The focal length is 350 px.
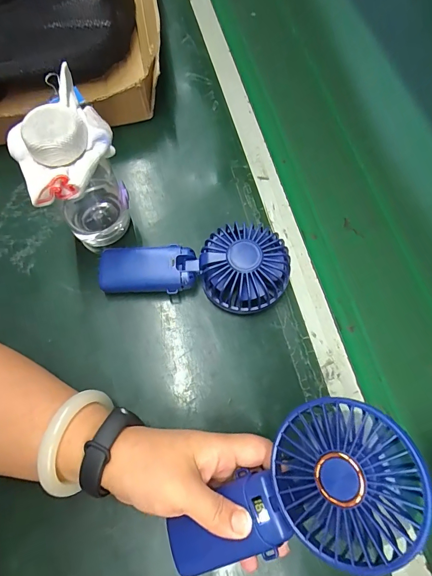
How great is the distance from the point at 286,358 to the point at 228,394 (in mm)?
66

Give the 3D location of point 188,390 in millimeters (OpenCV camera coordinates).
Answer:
(-26, 95, 329)

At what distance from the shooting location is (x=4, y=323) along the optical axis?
0.340 m

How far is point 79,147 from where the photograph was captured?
0.809 feet

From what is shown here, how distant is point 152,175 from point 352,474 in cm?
34.3

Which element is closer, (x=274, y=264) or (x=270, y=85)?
(x=274, y=264)

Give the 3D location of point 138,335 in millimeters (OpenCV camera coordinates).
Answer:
(-77, 47, 347)

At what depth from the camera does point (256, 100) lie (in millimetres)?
496

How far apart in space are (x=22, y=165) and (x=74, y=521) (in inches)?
11.39

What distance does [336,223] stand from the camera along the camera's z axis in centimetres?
40.7

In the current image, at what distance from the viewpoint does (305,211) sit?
0.410 meters

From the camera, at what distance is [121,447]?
252 mm

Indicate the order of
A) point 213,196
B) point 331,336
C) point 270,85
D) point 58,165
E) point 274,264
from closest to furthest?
point 58,165 < point 274,264 < point 331,336 < point 213,196 < point 270,85

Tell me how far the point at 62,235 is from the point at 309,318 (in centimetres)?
27.7

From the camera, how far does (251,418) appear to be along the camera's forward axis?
32.2cm

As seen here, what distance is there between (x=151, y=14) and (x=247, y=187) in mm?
330

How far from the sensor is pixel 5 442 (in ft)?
0.824

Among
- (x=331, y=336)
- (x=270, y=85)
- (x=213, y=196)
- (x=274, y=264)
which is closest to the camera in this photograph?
(x=274, y=264)

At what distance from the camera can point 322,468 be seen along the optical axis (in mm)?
216

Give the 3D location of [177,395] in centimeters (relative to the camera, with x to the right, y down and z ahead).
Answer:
(-3.5, 9.9, 32.8)

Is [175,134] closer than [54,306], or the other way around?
[54,306]

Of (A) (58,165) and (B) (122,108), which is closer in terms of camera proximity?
(A) (58,165)

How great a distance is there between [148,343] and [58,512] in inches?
6.11
